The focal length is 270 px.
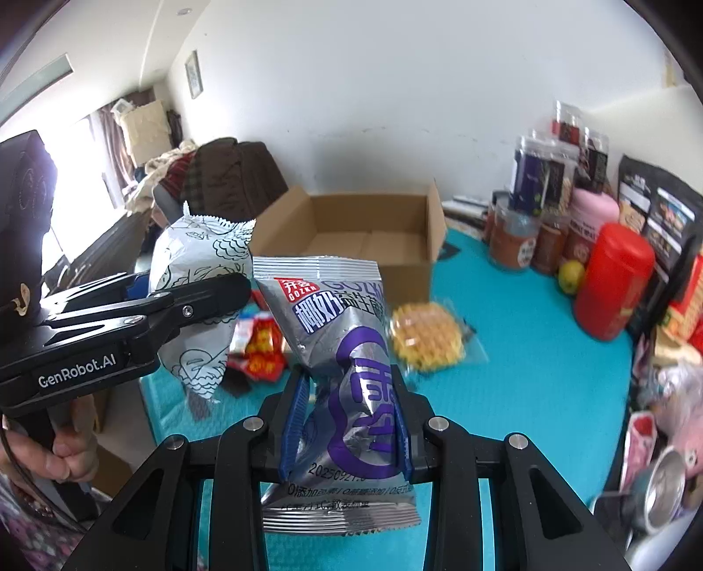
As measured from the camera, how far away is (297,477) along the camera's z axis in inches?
2.97

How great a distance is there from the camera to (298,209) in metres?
0.469

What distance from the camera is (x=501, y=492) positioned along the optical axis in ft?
0.176

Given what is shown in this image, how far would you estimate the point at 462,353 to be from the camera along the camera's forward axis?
0.284 metres

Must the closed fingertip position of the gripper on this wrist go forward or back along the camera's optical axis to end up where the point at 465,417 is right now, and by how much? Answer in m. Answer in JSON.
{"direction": "forward", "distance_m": 0.109}

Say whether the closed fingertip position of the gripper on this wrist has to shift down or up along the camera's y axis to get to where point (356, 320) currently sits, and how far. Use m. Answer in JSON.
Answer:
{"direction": "up", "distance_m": 0.029}

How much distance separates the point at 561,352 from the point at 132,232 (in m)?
1.298

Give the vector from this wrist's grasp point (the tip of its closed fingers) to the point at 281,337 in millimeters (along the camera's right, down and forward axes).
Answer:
(-80, 9, 189)

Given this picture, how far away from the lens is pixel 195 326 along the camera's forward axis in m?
0.114

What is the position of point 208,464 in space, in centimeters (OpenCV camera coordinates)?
(-4.1, 4.8, 6.1)

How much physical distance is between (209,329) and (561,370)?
0.364 m

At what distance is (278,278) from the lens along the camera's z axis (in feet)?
0.349

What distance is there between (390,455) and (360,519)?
0.026 metres

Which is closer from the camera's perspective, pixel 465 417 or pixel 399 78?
pixel 465 417

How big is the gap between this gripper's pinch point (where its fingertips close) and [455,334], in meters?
0.205

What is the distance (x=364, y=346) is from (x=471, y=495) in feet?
0.201

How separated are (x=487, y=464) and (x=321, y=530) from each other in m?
0.057

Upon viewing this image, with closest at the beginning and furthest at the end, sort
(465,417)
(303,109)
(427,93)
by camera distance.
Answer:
(465,417) → (427,93) → (303,109)

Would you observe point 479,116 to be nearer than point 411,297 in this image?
No

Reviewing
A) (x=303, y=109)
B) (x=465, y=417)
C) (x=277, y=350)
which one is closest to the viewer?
(x=465, y=417)

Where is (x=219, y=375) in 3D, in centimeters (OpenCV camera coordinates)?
(-6.3, 3.8, 12.0)

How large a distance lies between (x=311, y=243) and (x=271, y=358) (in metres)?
0.289

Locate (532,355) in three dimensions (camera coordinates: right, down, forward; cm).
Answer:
(23.2, 7.0, 27.7)

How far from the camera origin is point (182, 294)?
0.331ft

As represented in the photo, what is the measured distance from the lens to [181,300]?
99 millimetres

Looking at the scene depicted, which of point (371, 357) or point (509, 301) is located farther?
point (509, 301)

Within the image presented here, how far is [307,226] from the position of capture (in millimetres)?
512
